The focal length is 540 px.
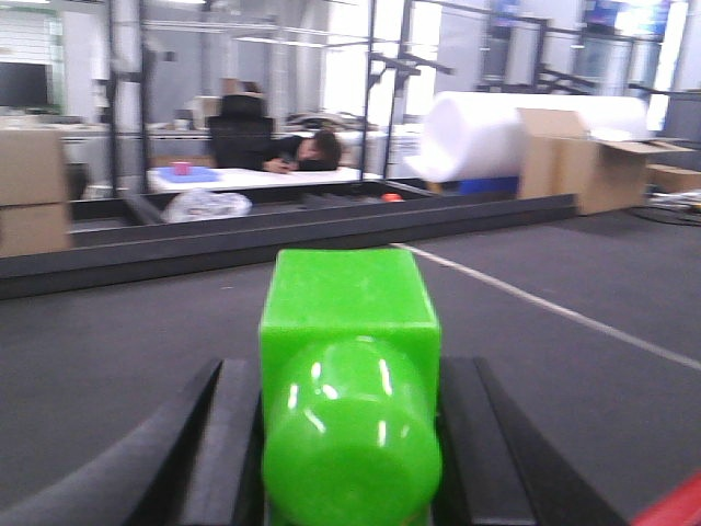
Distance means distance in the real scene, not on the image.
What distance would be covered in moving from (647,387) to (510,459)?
0.84 m

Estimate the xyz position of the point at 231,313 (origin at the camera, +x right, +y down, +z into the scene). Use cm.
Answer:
(-18.8, 13.3, 96.8)

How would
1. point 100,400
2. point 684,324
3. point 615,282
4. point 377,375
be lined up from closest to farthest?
1. point 377,375
2. point 100,400
3. point 684,324
4. point 615,282

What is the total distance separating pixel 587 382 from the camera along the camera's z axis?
791 mm

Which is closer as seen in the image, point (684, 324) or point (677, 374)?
point (677, 374)

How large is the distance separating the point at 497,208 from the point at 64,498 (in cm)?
162.7

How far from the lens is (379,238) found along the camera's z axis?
1.42m

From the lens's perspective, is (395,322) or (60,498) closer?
(60,498)

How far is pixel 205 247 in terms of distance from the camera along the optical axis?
1163 mm

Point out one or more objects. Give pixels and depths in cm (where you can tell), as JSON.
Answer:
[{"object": "open cardboard box", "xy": [596, 164], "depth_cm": 179.5}, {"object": "green block", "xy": [352, 318], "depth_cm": 10.1}, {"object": "white desk", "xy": [252, 176]}, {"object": "person", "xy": [313, 151]}, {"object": "big white roll", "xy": [515, 132]}]

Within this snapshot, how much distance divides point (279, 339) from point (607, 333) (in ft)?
3.25

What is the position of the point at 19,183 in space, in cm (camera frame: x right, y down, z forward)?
(-61.2, -10.8, 105.2)

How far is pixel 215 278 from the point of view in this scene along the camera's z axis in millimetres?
1124

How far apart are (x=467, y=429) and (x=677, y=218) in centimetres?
206.9

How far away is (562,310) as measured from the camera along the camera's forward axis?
1.03 meters

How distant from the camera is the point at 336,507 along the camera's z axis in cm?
8.7

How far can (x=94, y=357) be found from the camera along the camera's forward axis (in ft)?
2.63

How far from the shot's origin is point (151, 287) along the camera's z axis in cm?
106.0
